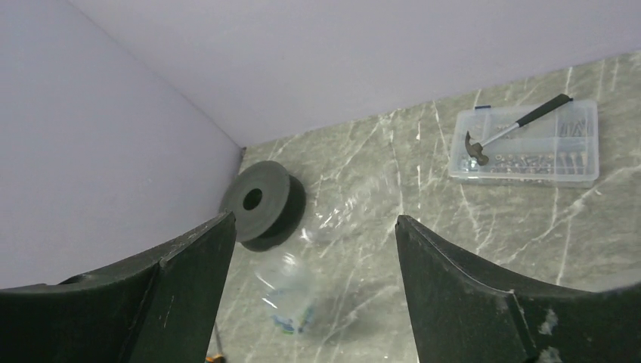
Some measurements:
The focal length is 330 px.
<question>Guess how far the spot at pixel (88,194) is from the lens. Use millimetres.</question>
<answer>614</answer>
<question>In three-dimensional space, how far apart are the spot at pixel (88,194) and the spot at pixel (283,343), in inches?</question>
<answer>18</answer>
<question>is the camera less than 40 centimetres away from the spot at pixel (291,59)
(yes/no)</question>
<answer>no</answer>
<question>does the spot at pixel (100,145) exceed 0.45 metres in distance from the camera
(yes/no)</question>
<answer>yes</answer>
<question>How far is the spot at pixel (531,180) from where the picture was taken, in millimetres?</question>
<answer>502</answer>
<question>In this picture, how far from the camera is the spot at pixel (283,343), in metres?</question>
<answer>0.59</answer>
